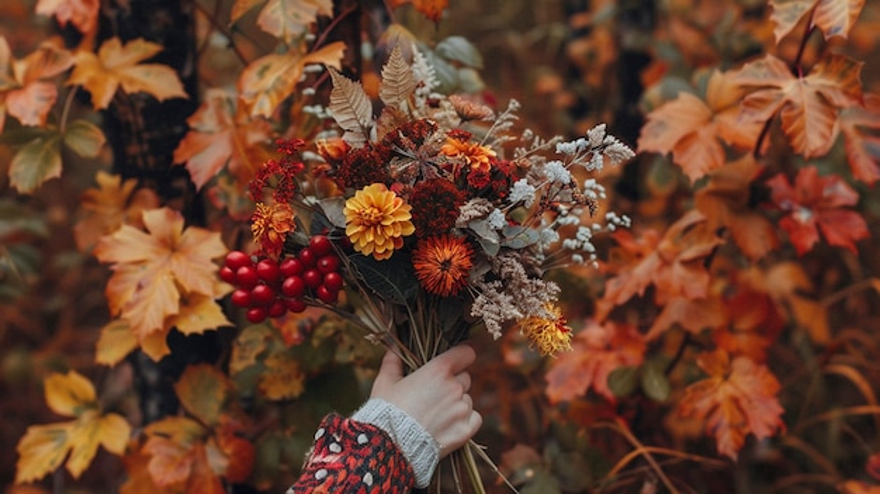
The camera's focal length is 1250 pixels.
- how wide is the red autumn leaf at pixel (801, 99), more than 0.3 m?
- No.
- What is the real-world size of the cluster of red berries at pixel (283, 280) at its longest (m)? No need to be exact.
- I'd guess 0.09 m.
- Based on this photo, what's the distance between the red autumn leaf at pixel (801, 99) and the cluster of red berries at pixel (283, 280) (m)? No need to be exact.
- Just about 0.49 m.
